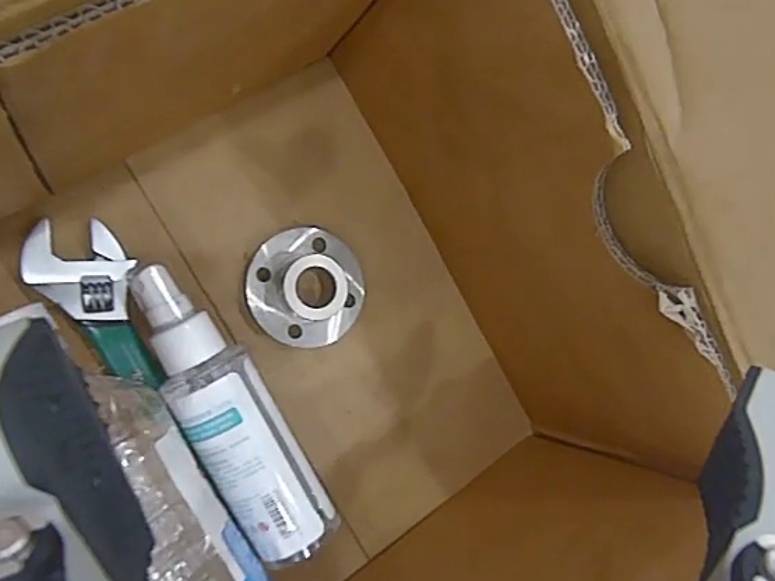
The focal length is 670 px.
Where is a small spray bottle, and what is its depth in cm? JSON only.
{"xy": [232, 437], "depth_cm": 26.6}
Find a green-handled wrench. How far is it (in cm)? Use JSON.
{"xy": [78, 275], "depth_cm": 26.1}
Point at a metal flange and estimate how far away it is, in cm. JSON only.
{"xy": [302, 287], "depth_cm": 30.1}
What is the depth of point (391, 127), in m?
0.308
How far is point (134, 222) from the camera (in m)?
0.279
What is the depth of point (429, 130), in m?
0.286
